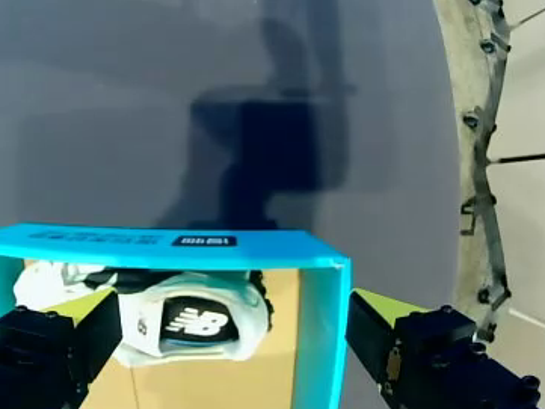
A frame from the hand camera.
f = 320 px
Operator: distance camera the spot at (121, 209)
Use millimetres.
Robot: It's 341 mm away.
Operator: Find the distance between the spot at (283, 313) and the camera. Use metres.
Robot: Its depth is about 0.368 m.
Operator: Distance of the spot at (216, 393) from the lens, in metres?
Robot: Maybe 0.363 m.
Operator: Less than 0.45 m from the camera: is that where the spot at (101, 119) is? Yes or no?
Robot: yes
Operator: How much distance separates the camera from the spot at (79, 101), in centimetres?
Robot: It's roughly 32.6 cm from the lens.
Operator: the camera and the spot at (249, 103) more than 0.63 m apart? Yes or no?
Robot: no
